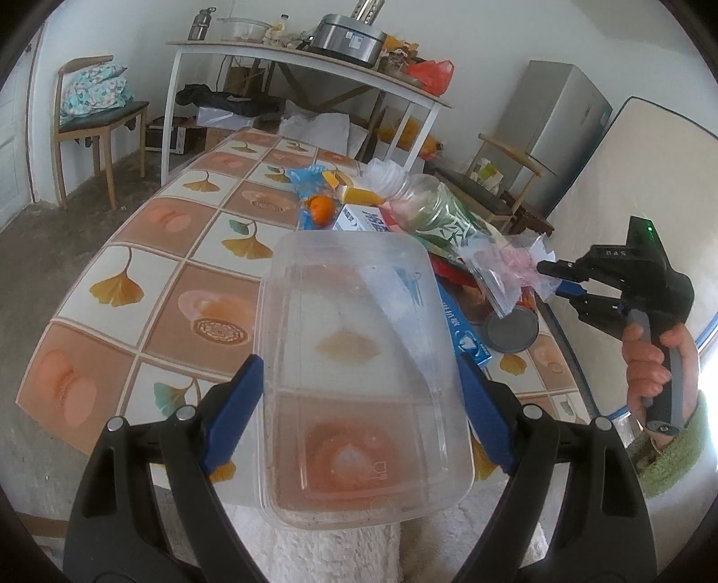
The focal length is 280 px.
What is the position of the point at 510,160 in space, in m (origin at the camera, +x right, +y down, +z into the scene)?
(1.175, -0.986, 1.764)

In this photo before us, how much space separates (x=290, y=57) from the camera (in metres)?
0.733

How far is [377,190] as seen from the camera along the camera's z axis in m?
0.269

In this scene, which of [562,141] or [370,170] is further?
[562,141]

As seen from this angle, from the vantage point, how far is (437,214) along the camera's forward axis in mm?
280

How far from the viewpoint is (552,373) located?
0.936 ft

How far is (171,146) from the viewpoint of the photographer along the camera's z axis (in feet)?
4.231

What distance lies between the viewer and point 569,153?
1.493 m

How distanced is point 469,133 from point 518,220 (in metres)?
1.200

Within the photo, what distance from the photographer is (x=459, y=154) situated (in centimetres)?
219.7

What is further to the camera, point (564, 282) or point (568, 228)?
point (568, 228)

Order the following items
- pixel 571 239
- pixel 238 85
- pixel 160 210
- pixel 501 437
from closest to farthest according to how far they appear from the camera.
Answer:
pixel 501 437 → pixel 160 210 → pixel 238 85 → pixel 571 239

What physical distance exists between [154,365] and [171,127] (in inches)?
51.98

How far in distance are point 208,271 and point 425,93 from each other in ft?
3.163

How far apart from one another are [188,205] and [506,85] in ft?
8.731

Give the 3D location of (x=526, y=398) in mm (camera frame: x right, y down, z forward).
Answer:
(176, 120, 238)

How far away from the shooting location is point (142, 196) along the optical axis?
3.141 ft

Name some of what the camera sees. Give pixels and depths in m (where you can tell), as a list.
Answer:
- fridge (557, 135): 1.419 m
- white shelf table (305, 63): 0.757 m
- bag (507, 269): 0.242 m
- clear plastic food container (364, 359)
- tiled table (135, 287): 0.168 m
